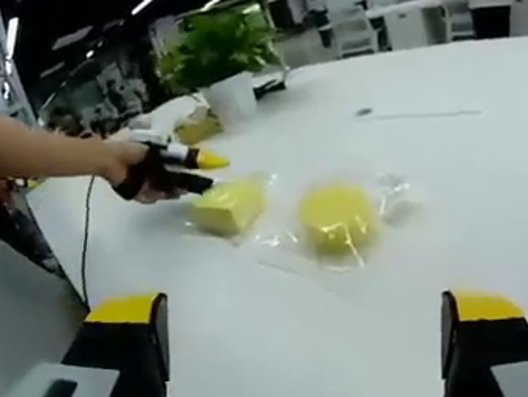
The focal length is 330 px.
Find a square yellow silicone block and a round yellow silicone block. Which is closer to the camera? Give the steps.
Square yellow silicone block: pixel (229, 205), depth ≈ 41.3 cm
Round yellow silicone block: pixel (336, 211), depth ≈ 33.5 cm
Depths: 33.5 < 41.3
Closer to the camera: round yellow silicone block
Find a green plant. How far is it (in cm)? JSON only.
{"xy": [223, 45], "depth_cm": 84.8}
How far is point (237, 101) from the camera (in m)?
0.923
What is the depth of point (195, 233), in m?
0.457
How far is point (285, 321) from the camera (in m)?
0.268
